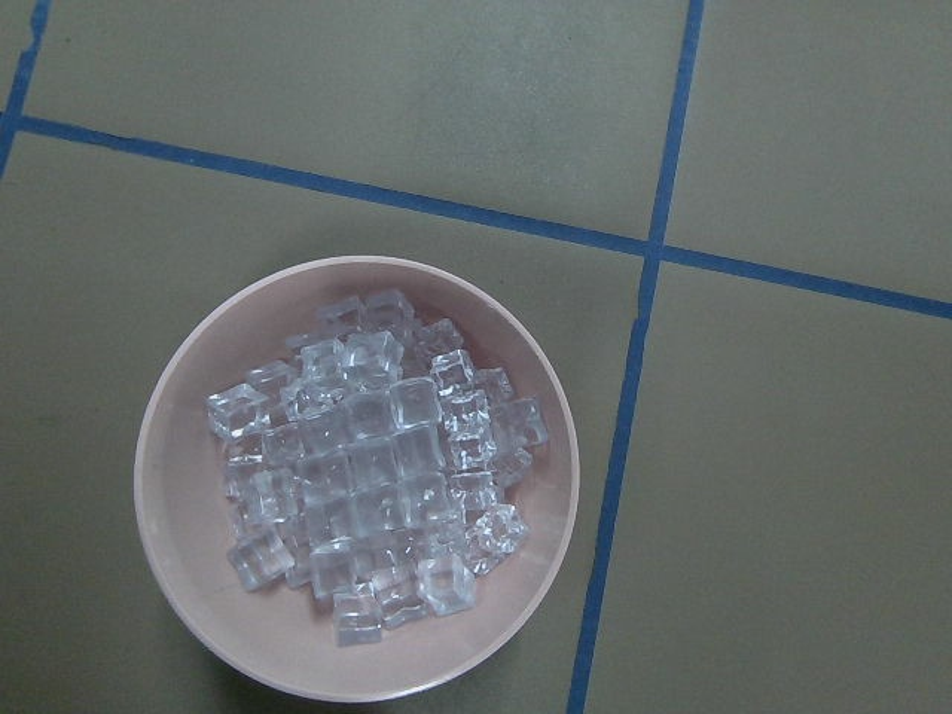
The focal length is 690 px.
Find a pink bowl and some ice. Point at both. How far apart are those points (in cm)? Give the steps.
Pink bowl: at (272, 635), depth ≈ 33.8 cm
Ice: at (448, 583), depth ≈ 35.7 cm
Gap across the image ≈ 8.8 cm
Depth gap = 35.7 − 33.8 = 1.9 cm
Straight-line distance = √(gap across the image² + depth gap²) = √(8.8² + 1.9²) = 9.0 cm
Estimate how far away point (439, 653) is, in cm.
32.9
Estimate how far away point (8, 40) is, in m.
0.423
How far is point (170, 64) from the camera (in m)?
0.427
